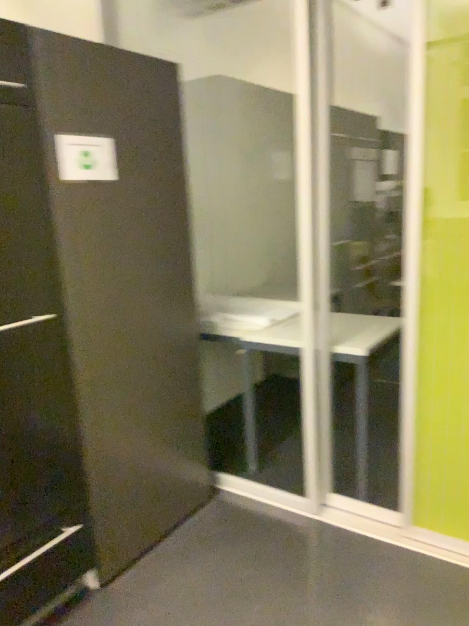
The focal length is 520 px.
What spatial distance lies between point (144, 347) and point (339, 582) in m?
1.11

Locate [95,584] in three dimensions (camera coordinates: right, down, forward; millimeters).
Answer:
(-476, 958, 1806)

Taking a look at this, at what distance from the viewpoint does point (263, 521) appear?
2250mm

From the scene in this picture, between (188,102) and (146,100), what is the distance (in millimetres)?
1201

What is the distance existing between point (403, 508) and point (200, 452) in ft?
3.01

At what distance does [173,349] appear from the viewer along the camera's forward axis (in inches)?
85.4

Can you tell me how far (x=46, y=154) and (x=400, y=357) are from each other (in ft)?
4.91

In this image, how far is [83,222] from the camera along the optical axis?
1.72m

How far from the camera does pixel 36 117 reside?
154cm

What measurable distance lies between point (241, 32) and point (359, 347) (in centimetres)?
200

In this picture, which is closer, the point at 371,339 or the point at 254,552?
the point at 254,552

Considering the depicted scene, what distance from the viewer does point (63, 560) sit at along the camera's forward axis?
1.80m

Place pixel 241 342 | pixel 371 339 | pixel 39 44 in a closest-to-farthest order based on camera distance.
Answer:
pixel 39 44 < pixel 371 339 < pixel 241 342

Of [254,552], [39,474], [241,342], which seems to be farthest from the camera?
[241,342]

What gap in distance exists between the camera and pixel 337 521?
2.21 metres

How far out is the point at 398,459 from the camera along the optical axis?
2.11m

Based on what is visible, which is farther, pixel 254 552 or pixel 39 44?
pixel 254 552

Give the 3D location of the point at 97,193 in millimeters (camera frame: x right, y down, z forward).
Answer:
(-459, -381, 1771)

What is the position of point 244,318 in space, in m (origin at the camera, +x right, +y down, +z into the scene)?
(0.06, 0.06, 2.72)

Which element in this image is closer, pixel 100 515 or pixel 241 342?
pixel 100 515

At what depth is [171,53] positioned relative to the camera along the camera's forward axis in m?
2.73

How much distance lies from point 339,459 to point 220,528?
2.34 feet

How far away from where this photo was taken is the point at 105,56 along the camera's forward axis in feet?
5.81
